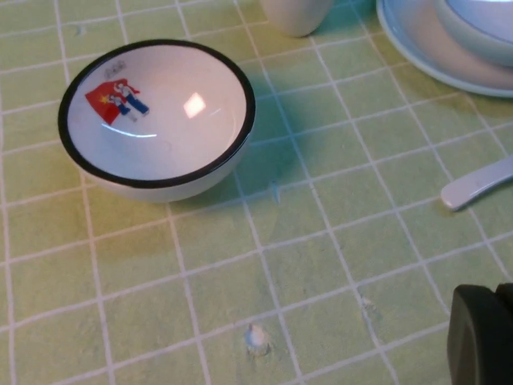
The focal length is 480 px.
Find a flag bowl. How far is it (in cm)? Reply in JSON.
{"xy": [156, 110], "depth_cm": 34.1}
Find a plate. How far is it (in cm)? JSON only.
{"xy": [420, 38], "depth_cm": 40.8}
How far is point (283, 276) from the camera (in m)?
0.301
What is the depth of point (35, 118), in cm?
35.1
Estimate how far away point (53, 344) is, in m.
0.271
